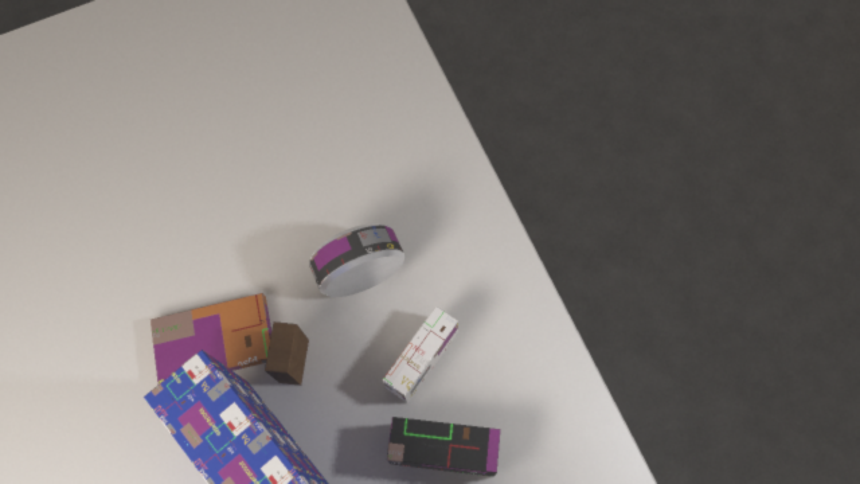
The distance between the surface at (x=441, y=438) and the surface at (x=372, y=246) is 176 millimetres.
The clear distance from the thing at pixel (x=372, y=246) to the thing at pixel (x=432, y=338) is 54 millimetres.
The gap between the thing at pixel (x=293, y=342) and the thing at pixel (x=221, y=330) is 6 millimetres.
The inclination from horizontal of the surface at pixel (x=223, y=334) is 0 degrees.
